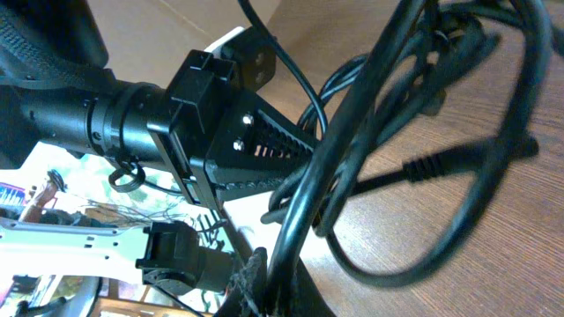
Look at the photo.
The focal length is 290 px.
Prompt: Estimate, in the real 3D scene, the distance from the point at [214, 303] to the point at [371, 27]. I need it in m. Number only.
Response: 0.542

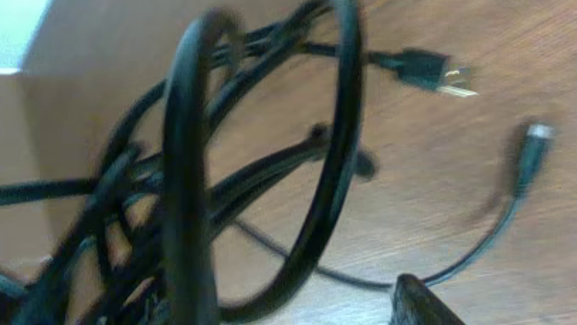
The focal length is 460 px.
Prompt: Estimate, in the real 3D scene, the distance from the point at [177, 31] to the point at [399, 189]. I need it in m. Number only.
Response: 0.335

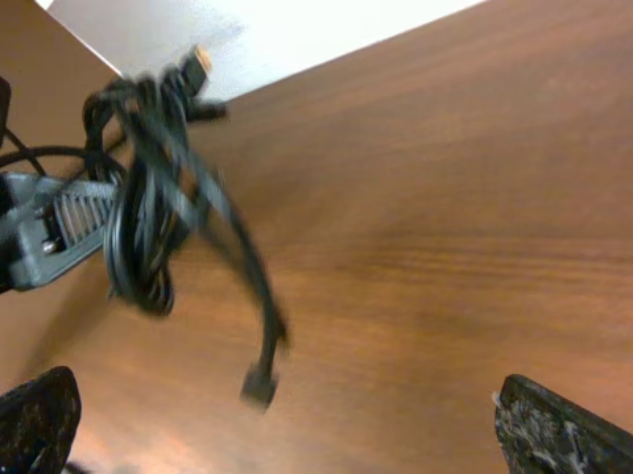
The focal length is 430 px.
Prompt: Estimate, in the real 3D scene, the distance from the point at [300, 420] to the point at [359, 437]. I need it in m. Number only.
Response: 0.067

